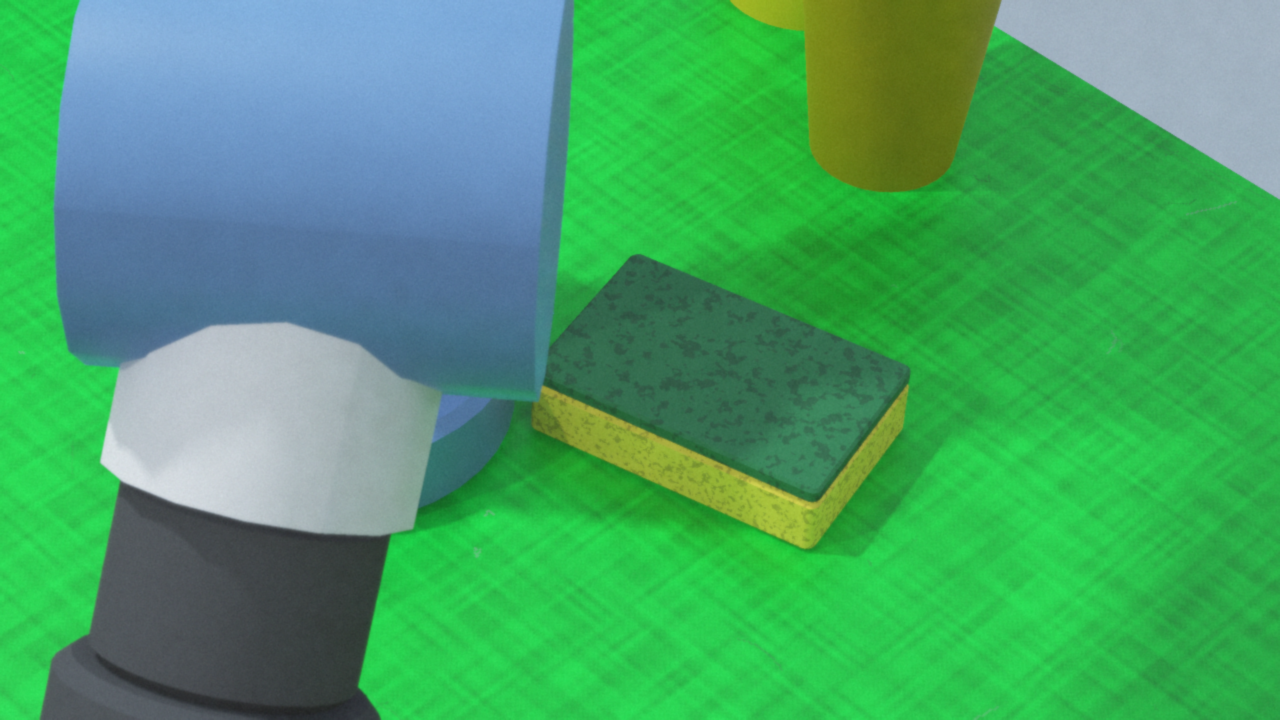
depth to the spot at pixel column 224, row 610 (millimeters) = 672
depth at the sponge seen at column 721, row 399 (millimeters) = 1031
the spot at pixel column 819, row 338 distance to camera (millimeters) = 1054
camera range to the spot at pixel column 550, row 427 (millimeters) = 1050
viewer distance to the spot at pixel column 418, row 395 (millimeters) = 679
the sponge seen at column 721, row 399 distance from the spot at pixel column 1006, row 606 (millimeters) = 111
